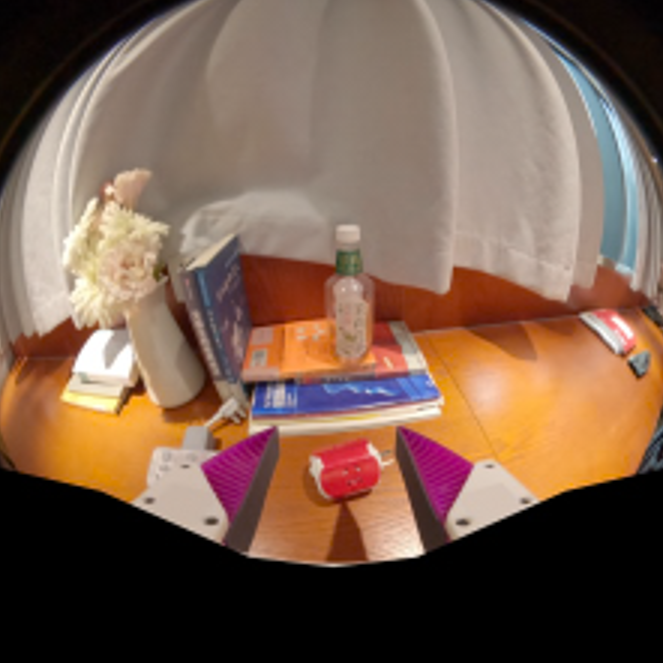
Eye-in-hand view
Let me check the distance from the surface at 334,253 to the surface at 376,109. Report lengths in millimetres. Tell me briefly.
It comes to 258 mm.
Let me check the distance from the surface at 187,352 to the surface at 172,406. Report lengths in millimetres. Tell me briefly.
It comes to 103 mm.
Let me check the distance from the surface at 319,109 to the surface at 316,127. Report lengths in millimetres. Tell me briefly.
It comes to 37 mm.
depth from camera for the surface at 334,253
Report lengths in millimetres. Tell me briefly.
I'd say 436 mm.
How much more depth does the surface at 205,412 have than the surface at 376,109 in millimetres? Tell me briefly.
It's 120 mm deeper.
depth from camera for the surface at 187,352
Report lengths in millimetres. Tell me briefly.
About 407 mm from the camera.
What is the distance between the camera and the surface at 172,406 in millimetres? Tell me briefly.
390 mm, roughly.
